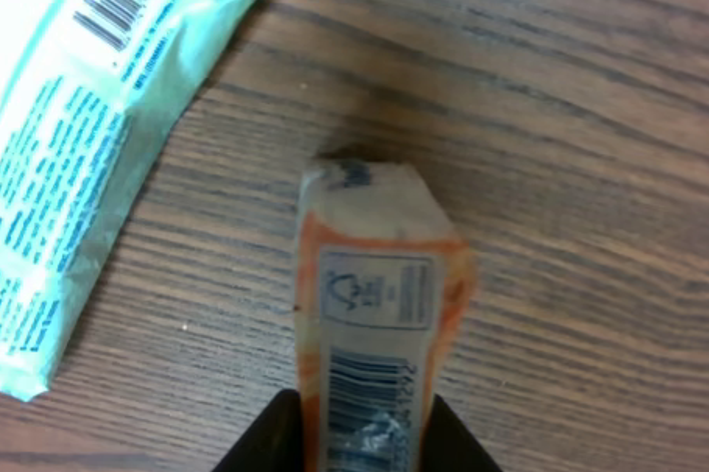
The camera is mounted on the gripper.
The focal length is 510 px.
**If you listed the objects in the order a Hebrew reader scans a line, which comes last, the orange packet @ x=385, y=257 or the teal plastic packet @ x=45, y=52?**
The teal plastic packet.

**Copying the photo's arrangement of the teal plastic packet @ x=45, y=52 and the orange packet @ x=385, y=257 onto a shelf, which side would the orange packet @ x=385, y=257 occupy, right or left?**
Right.

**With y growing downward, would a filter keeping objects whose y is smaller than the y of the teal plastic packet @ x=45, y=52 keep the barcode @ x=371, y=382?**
No.

